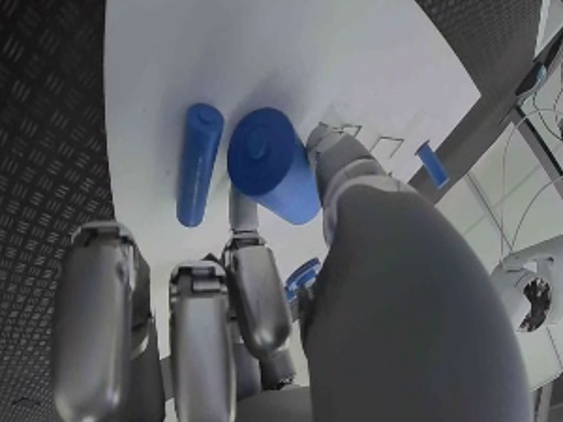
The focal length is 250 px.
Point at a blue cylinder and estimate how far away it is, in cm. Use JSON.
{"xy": [205, 122], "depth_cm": 8.1}
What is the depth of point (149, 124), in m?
0.078
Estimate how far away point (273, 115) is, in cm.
10.4
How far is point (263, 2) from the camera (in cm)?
7.1
